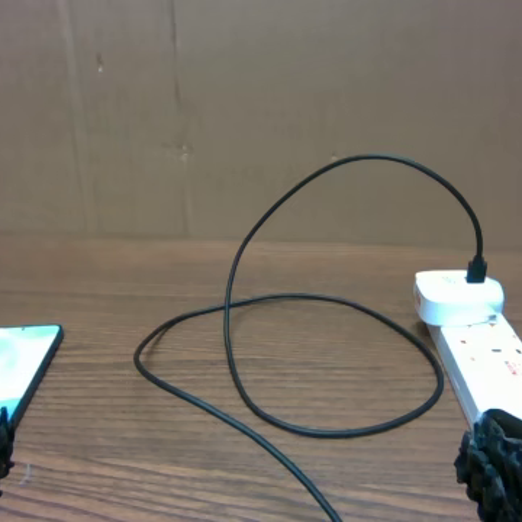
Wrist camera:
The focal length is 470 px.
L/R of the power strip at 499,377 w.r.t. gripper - right
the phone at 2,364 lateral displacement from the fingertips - 20.9cm to the left
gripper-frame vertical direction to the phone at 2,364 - down
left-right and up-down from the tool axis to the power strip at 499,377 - 18.1cm to the right, 14.8cm down
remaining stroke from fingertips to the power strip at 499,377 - 20.2cm
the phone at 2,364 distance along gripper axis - 24.9cm
